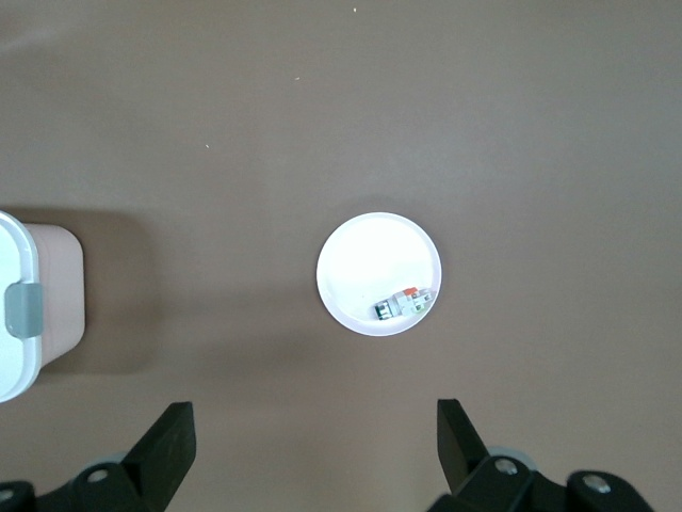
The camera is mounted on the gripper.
1. Looking at the picture, what's the actual width of the white plate at (379, 255)?
Options: 106mm | 567mm | 185mm | 324mm
185mm
